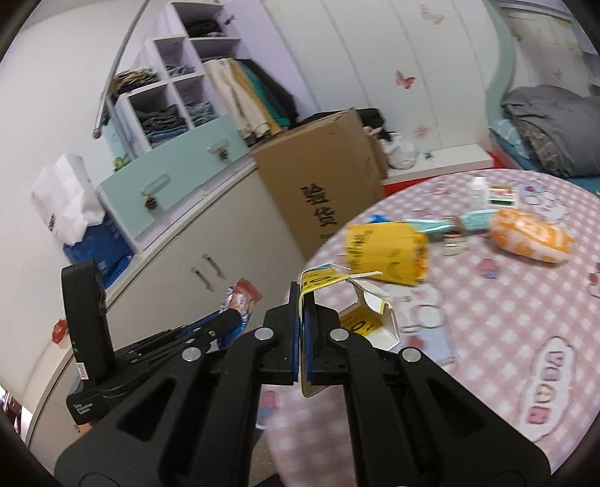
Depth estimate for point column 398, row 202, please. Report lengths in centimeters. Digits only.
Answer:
38.1
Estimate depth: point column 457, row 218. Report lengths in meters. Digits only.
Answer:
0.242
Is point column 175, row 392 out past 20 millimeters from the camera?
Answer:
yes
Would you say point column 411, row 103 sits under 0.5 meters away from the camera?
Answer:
no
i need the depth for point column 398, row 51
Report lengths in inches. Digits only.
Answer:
37.9
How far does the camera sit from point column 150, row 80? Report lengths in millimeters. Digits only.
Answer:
697
